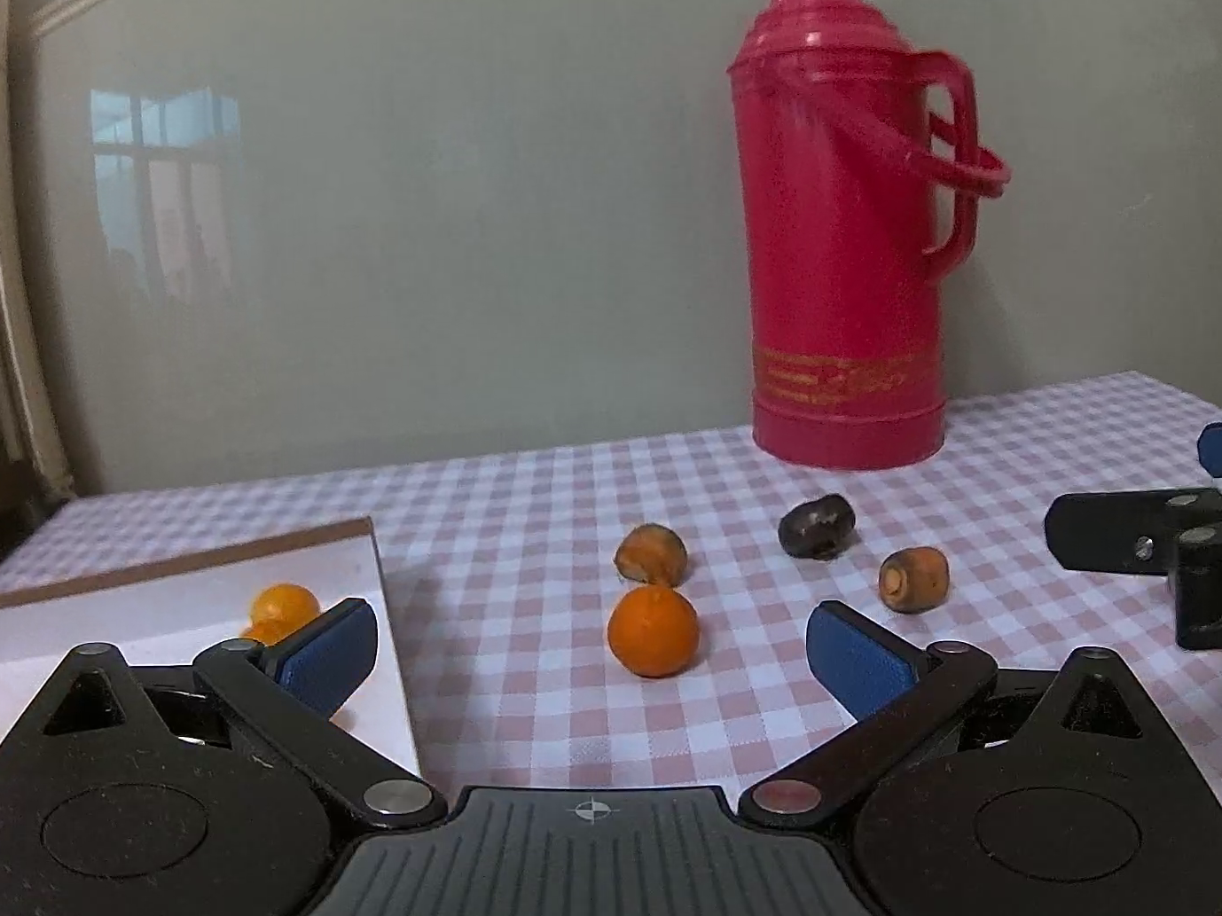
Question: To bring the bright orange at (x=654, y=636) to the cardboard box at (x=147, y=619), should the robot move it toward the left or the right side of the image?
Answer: left

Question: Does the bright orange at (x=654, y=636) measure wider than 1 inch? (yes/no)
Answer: yes

